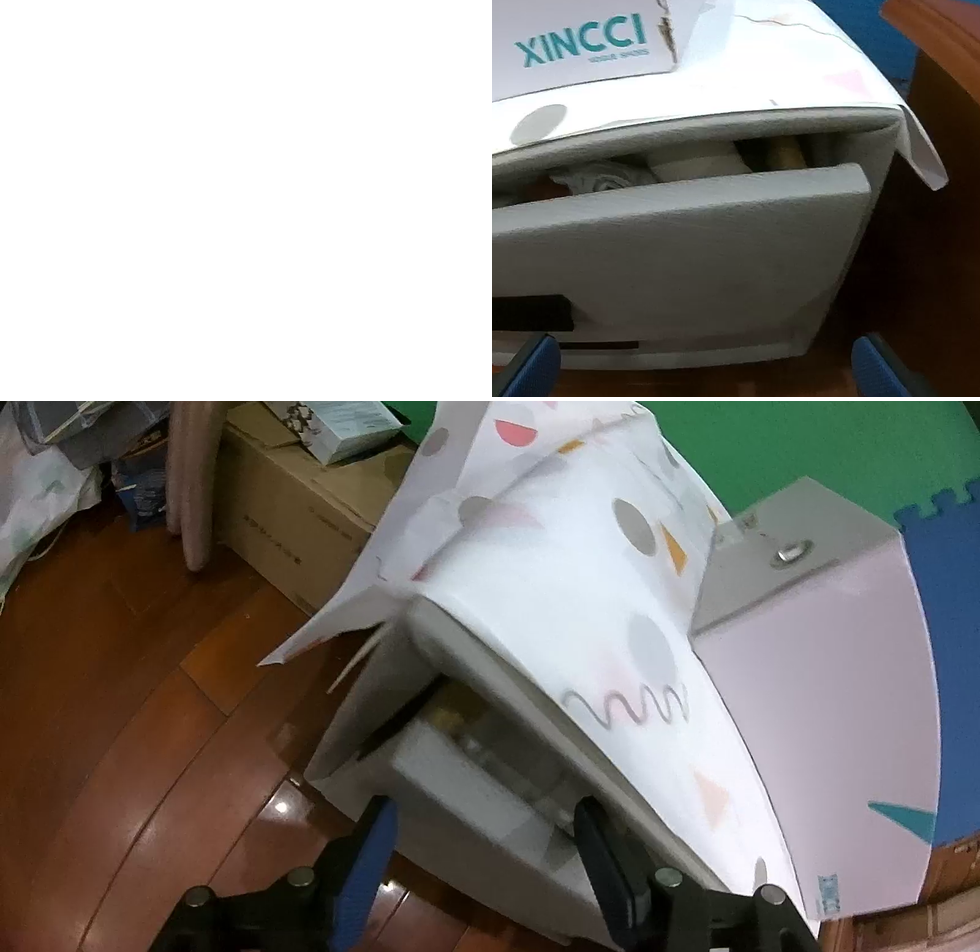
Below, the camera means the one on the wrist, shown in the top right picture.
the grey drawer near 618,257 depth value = 16 cm
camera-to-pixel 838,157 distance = 19 cm
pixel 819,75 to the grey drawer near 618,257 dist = 13 cm
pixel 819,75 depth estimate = 16 cm
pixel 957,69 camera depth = 15 cm
